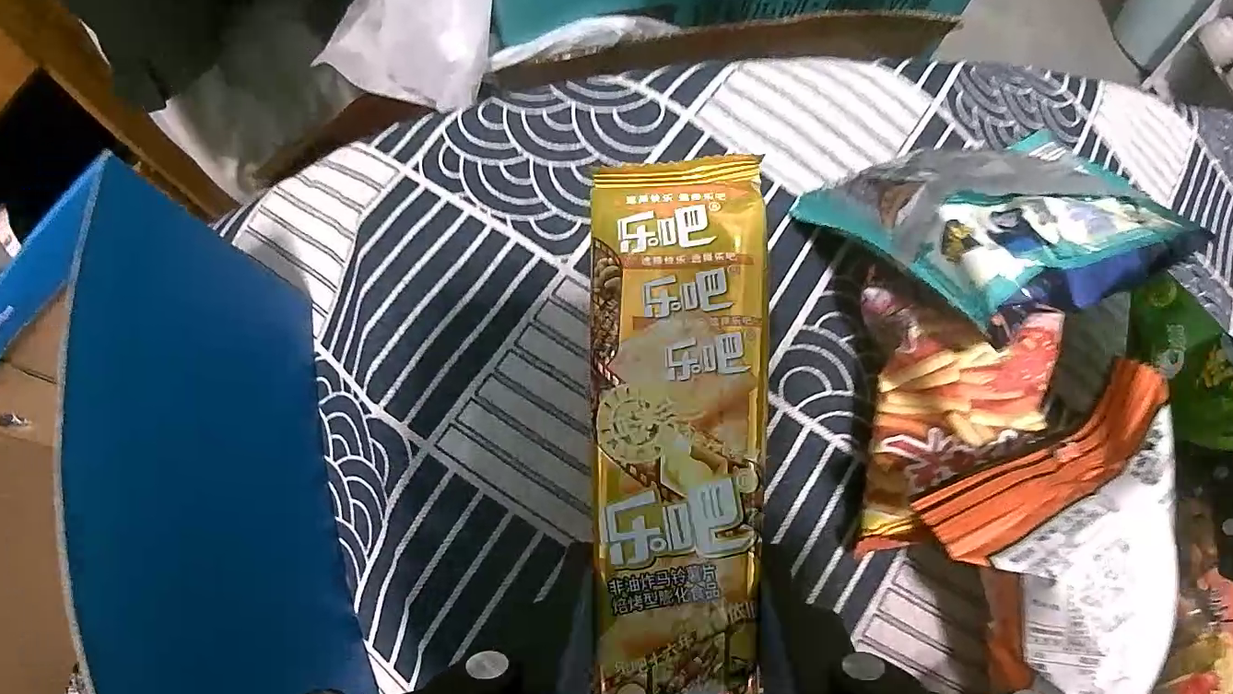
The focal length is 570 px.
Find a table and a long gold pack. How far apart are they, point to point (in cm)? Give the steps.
Table: pixel (453, 309), depth: about 16.9 cm
Long gold pack: pixel (676, 493), depth: about 11.0 cm
Gap in the image plane: about 8.5 cm
Depth gap = 16.9 - 11.0 = 5.9 cm
Straight-line distance = sqrt(gap in the image plane^2 + depth gap^2) = sqrt(8.5^2 + 5.9^2) = 10.3 cm
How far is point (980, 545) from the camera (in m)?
0.105
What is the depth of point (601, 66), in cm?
28.2
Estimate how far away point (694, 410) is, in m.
0.112
